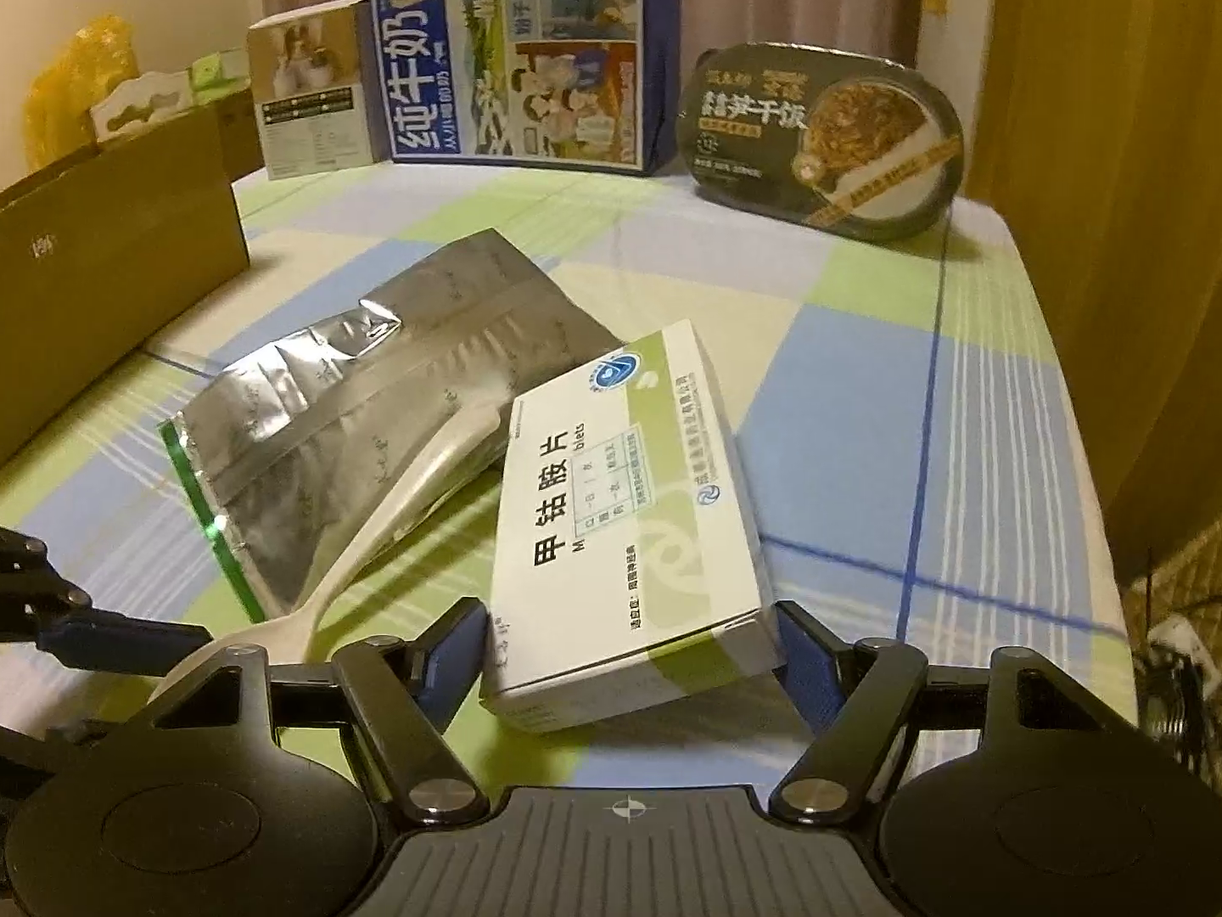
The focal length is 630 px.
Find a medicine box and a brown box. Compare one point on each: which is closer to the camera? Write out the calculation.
Medicine box: at (630, 518), depth ≈ 13.8 cm
Brown box: at (96, 279), depth ≈ 27.1 cm
Depths: 13.8 < 27.1
Closer to the camera: medicine box
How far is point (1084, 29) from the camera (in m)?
0.330
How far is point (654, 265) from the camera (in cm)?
36.1
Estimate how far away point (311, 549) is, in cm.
18.3
